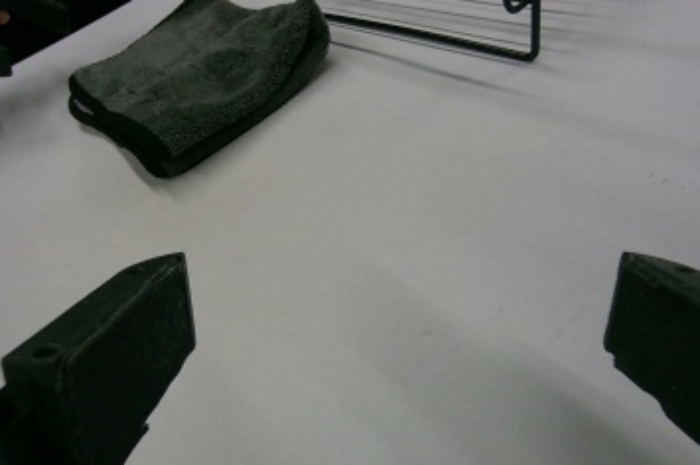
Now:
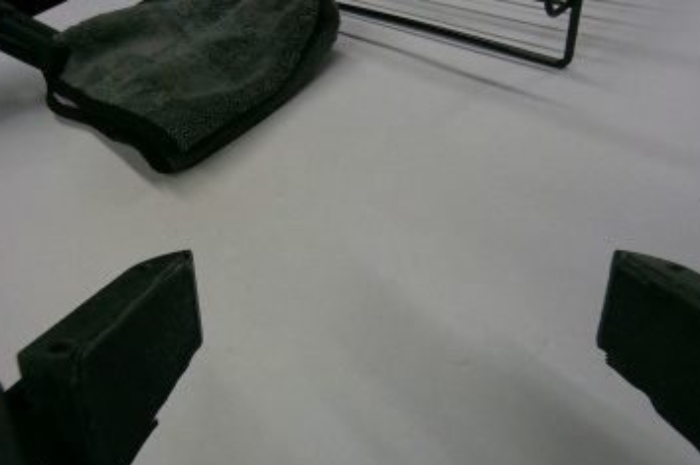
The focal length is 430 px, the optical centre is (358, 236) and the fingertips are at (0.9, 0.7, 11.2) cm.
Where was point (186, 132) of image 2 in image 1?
[178, 140]
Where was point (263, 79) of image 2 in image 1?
[253, 91]
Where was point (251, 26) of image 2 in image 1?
[250, 41]
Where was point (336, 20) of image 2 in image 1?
[325, 37]
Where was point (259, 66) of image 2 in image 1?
[251, 78]
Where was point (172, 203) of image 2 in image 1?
[169, 206]
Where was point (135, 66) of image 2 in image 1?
[146, 77]
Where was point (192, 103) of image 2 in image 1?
[185, 112]
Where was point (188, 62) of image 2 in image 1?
[189, 72]
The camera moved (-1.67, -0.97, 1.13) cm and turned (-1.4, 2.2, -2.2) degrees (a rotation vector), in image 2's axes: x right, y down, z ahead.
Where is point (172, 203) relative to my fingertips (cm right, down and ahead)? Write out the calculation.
Same point in image 1: (169, 206)
Lens distortion: small
With the camera's turn undone = (169, 206) rotated by (1.4, -2.2, 2.2) degrees = (150, 187)
Parallax in x = 150 - 172 = -22 px
Pixels from centre = 150 - 358 = -208 px
Depth = (focal length × move right - pixels from centre × move ahead) / parallax = (430 × (-1.67) - (-208) × 1.13) / (-22) = (-718.1 - (-235.04)) / (-22) = -483.06 / (-22) = 22.0 cm
Right of the camera = (x - centre x) × depth / focal length = (172 - 358) × 22.0 / 430 = -9.5 cm
Down from the camera = (y - centre y) × depth / focal length = (203 - 236) × 22.0 / 430 = -1.7 cm
From the fingertips = (right, down, depth) - fingertips = (-9.5, -1.7, 22.0) - (0.9, 0.7, 11.2) = (-10.4, -2.4, 10.8) cm
Between the fingers? no
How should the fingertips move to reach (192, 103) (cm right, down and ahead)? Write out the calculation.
Same point in image 1: (185, 112)
Lens distortion: small
With the camera's turn undone = (185, 112) rotated by (1.4, -2.2, 2.2) degrees = (169, 91)
Parallax in x = 169 - 192 = -23 px
Pixels from centre = 169 - 358 = -189 px
Depth = (focal length × move right - pixels from centre × move ahead) / parallax = (430 × (-1.67) - (-189) × 1.13) / (-23) = (-718.1 - (-213.57)) / (-23) = -504.53 / (-23) = 21.9 cm
Right of the camera = (x - centre x) × depth / focal length = (192 - 358) × 21.9 / 430 = -8.5 cm
Down from the camera = (y - centre y) × depth / focal length = (103 - 236) × 21.9 / 430 = -6.8 cm
From the fingertips = (right, down, depth) - fingertips = (-8.5, -6.8, 21.9) - (0.9, 0.7, 11.2) = (-9.4, -7.5, 10.7) cm
Between the fingers? no
